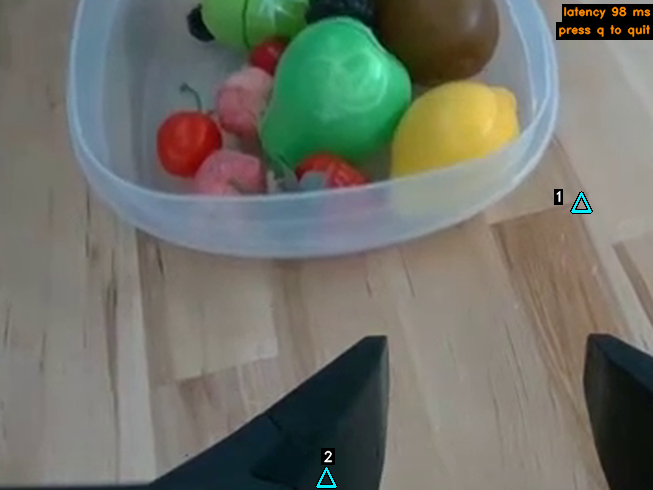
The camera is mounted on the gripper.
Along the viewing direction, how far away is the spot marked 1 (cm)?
23 cm
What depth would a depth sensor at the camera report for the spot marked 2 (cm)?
7 cm
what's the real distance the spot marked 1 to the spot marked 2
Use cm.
20 cm
